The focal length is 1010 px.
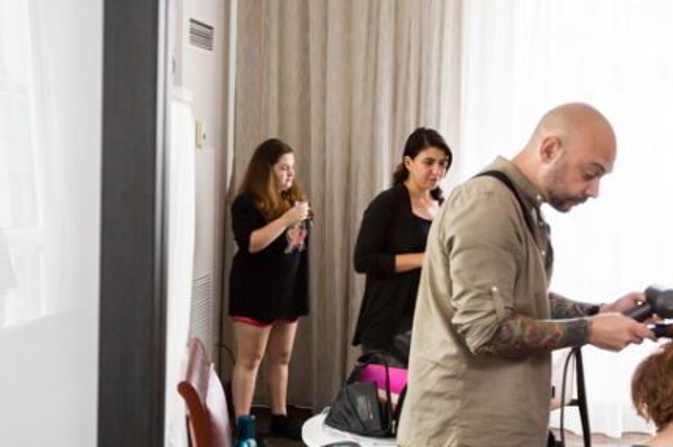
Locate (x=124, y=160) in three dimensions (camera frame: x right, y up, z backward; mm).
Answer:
(-263, 78, -1237)

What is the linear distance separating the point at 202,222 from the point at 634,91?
2.06m

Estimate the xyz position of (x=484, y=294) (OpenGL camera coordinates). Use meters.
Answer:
(0.27, -0.13, -1.90)

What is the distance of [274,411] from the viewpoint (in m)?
4.58

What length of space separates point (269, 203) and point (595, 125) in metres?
2.40

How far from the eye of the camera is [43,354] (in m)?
1.30

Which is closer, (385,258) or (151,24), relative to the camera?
(151,24)

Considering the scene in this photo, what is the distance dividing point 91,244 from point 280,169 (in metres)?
2.99

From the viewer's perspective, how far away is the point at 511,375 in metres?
1.98

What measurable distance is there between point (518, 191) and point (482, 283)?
0.21 meters

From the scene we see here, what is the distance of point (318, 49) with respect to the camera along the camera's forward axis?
4.86 m

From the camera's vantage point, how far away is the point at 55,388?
1303mm

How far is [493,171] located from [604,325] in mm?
377

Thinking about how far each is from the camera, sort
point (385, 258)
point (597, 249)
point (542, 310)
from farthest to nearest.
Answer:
point (597, 249), point (385, 258), point (542, 310)

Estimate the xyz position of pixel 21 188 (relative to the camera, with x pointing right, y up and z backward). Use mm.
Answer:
(-408, 45, -1284)

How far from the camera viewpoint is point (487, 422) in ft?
6.41

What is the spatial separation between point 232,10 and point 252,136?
626mm

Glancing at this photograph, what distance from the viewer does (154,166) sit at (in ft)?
4.05

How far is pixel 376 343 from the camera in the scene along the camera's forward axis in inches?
161

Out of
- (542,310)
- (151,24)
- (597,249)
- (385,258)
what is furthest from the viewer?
(597,249)

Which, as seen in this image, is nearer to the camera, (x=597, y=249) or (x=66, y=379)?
(x=66, y=379)

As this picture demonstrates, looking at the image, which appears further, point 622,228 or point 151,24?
point 622,228

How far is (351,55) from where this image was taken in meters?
4.85
